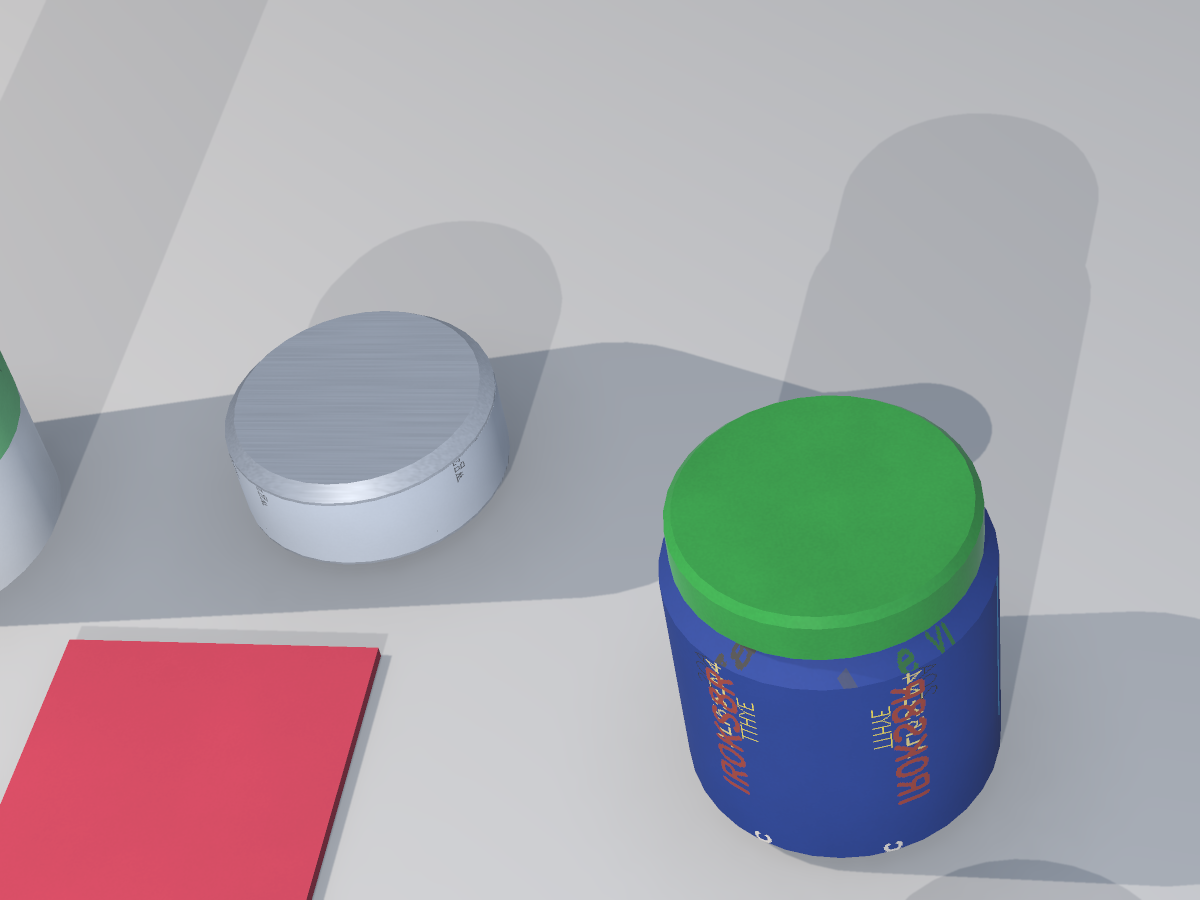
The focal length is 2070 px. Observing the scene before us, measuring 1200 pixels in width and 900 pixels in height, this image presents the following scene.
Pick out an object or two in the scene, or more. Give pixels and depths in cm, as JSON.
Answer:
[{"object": "jar", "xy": [834, 624], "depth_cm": 47.1}]

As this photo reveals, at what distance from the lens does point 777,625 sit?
474 millimetres

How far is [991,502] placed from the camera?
61.6cm

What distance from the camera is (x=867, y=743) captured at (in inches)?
19.53

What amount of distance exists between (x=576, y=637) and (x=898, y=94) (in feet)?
0.899

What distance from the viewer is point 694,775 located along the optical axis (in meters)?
0.561

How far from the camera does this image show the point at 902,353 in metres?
0.667

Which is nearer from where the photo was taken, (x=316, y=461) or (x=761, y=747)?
(x=761, y=747)

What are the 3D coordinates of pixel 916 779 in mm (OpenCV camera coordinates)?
(78, 81, 511)

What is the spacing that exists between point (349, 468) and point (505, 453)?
0.182 feet

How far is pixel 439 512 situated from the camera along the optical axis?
62.4 centimetres

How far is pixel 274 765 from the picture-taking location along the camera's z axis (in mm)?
580

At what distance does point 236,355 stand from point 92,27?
24.0cm

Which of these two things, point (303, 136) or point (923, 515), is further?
point (303, 136)

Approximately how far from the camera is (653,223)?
73.3cm

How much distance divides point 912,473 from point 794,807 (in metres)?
0.090

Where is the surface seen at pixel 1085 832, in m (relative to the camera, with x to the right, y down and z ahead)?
(0.124, 0.098, 0.531)
